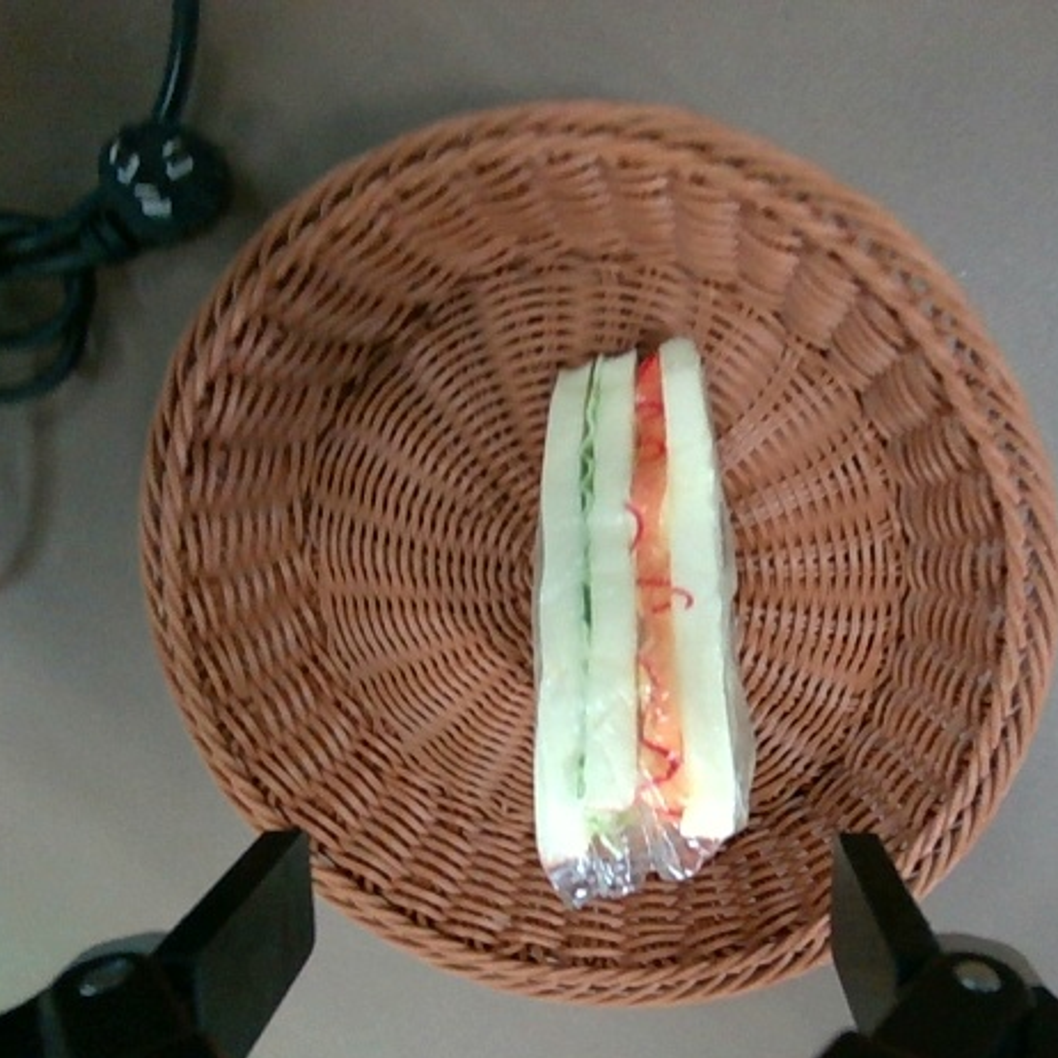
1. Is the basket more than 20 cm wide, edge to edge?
yes
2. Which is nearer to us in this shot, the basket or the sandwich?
the sandwich
